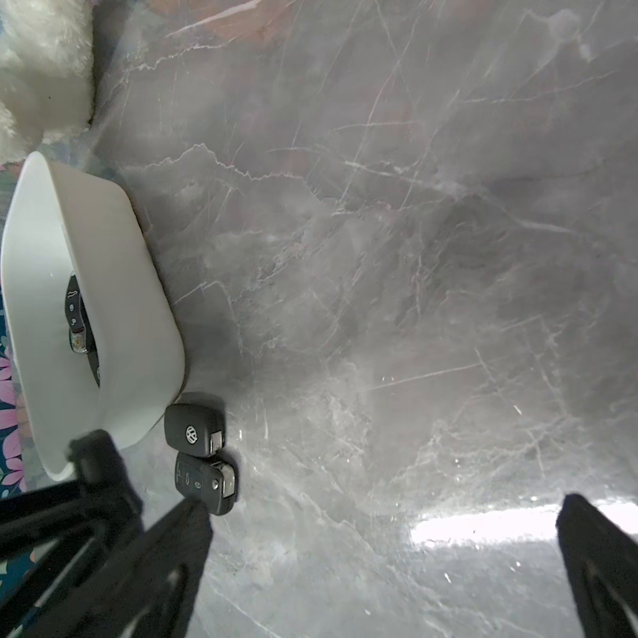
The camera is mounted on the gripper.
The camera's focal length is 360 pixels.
Which answer, left or right, is the true side of the gripper where the clamped car key at (195, 424) sits in the camera view? Answer: Left.
In the camera image, does the clamped car key at (195, 424) fail to be on the gripper's left? Answer: No.
